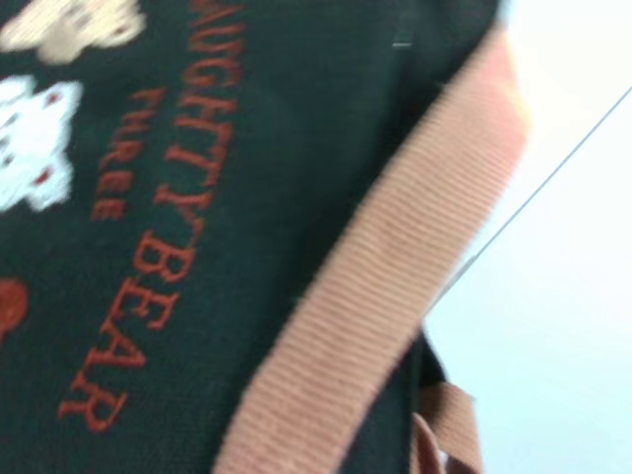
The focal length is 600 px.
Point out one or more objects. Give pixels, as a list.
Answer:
- black food bag (257, 118)
- handle (395, 268)

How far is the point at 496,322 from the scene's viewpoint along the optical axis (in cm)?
43.4

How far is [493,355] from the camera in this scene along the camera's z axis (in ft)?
1.402
